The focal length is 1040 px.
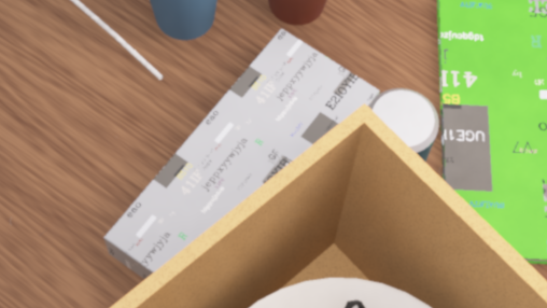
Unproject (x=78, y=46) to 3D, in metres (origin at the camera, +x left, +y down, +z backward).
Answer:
(0.169, -0.093, -0.912)

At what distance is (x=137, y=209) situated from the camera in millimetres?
809

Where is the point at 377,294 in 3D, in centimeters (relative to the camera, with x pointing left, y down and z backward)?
(-7.1, 9.5, -70.7)

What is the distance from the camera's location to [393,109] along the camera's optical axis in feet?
2.445

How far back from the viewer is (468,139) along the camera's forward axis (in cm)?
87.3

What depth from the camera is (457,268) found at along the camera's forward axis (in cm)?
67.2

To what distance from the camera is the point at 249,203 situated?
2.029ft

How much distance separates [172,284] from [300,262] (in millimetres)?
213

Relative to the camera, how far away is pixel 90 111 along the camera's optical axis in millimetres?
886

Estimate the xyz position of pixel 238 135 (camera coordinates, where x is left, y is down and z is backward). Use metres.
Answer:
(0.028, -0.015, -0.839)

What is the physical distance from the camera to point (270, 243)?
0.698m

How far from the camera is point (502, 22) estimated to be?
924mm

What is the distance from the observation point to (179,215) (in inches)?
31.80

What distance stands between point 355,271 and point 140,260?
0.561ft
